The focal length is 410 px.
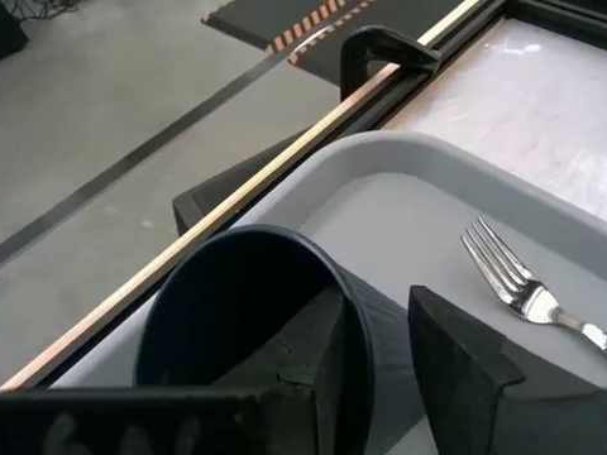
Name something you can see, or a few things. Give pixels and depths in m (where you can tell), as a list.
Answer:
- red-handled fork (564, 314): 0.207 m
- light-grey tray (400, 190): 0.271 m
- dark cup (248, 330)

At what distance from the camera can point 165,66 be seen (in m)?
1.892

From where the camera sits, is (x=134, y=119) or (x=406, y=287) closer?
(x=406, y=287)

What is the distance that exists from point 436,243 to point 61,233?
145.9 centimetres

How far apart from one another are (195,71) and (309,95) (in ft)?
1.806

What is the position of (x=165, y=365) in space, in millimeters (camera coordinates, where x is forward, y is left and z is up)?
(127, 42, -42)

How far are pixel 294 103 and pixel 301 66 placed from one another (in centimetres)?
23.1

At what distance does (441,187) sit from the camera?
0.874 ft

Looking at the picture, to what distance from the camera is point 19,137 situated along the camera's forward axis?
5.643ft

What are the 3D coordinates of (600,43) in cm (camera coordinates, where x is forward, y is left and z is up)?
(33.1, -25.7, 16.0)

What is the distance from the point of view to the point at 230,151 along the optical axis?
153.0 centimetres

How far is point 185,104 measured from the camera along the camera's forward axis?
5.631ft

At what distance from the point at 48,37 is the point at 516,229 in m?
2.539

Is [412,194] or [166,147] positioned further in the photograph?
[166,147]

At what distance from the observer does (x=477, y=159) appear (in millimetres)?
252

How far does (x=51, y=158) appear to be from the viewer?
5.349 feet

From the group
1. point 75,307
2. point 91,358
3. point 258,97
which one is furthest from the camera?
point 258,97

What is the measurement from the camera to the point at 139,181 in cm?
150.4
